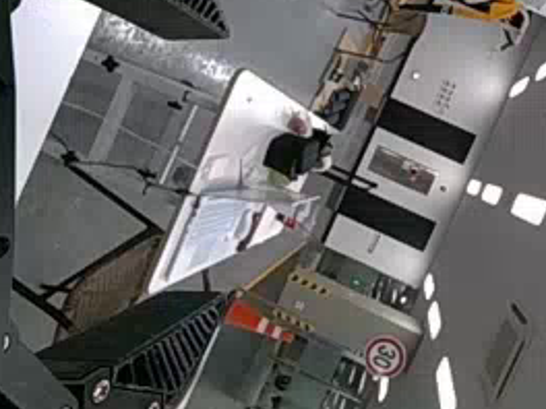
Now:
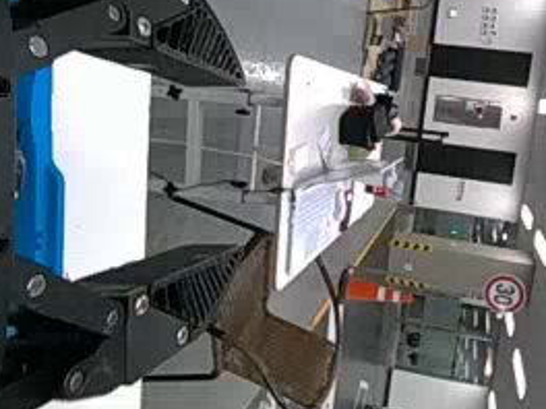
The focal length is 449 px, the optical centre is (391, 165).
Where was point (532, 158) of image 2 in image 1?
[449, 231]
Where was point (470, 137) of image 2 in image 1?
[398, 194]
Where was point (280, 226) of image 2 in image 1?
[173, 228]
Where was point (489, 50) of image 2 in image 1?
[438, 120]
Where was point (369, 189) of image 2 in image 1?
[279, 217]
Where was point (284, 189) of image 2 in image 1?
[190, 192]
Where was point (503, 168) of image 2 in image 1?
[420, 233]
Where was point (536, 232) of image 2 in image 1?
[433, 303]
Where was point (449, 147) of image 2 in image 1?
[375, 199]
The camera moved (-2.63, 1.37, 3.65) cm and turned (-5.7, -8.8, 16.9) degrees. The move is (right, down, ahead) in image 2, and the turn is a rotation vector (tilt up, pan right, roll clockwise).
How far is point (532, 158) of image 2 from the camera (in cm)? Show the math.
Same point in image 1: (449, 231)
Lens distortion: small
Without the rotation = (449, 231) rotated by (5.7, 8.8, -16.9) degrees = (530, 157)
Parallax in x = 530 - 532 = -2 px, too small to triangulate
Depth ≈ 903.8 cm
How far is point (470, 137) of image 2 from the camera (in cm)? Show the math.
Same point in image 1: (398, 194)
Lens distortion: small
Without the rotation = (398, 194) rotated by (5.7, 8.8, -16.9) degrees = (468, 136)
Parallax in x = 468 - 470 = -2 px, too small to triangulate
Depth ≈ 954.7 cm
